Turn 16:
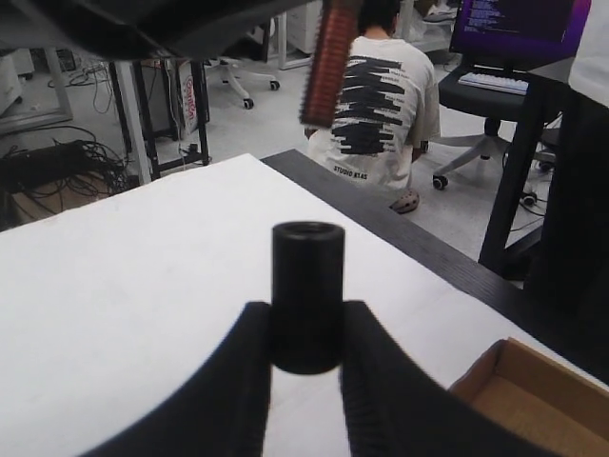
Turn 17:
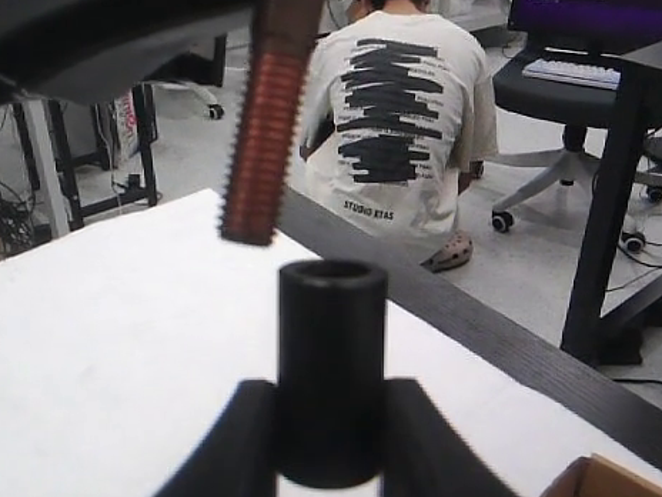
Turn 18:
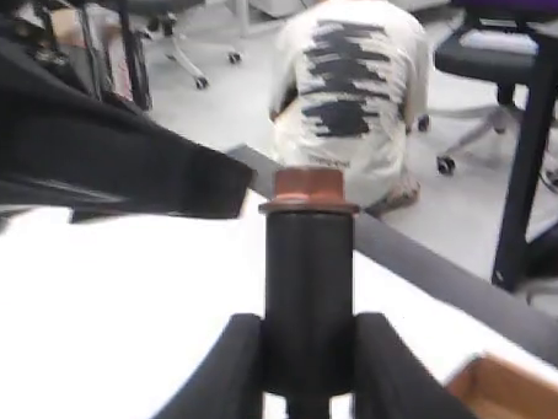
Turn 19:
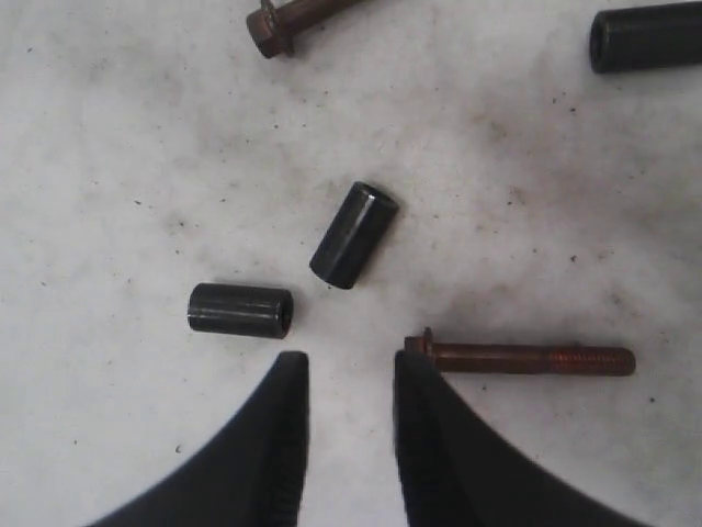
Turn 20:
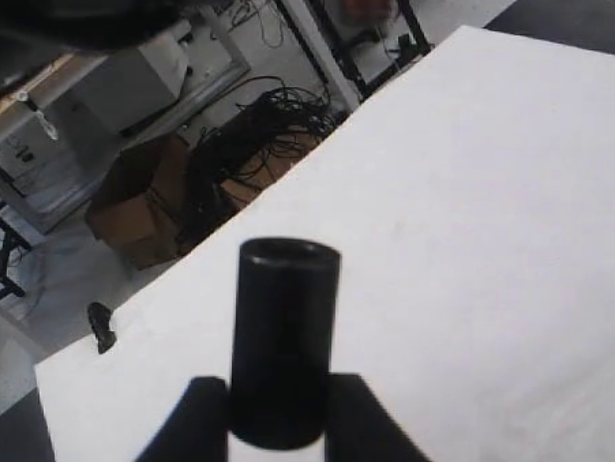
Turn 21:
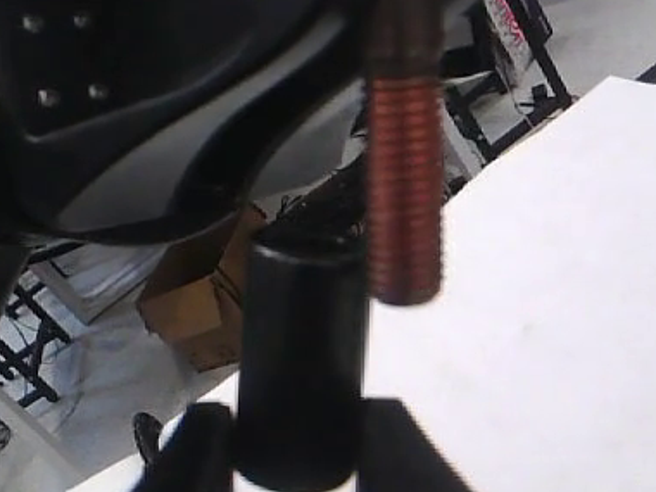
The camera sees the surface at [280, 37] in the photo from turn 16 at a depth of 3335 millimetres.
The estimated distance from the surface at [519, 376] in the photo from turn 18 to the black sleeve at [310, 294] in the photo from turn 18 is 368 millimetres.
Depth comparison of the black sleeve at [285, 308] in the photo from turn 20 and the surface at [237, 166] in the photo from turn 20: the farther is the surface at [237, 166] in the photo from turn 20.
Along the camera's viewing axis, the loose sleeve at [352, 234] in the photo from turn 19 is 176 millimetres out.
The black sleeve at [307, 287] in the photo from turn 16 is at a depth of 109 millimetres.
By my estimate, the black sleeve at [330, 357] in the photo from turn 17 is 109 millimetres from the camera.
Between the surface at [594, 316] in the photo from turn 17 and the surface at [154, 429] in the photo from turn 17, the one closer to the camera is the surface at [154, 429] in the photo from turn 17.
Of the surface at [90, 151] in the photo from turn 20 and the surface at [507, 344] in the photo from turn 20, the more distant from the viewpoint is the surface at [90, 151] in the photo from turn 20.
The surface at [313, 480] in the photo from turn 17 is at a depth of 111 millimetres.
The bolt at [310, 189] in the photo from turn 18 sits 115 millimetres from the camera.
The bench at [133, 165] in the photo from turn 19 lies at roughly 201 millimetres from the camera.
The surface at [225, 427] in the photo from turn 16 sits 66 millimetres from the camera.
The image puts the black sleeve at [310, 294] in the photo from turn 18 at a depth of 110 millimetres.
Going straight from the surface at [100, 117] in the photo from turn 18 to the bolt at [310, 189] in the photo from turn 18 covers 79 millimetres.
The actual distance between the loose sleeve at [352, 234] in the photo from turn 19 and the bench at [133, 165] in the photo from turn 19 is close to 89 millimetres.
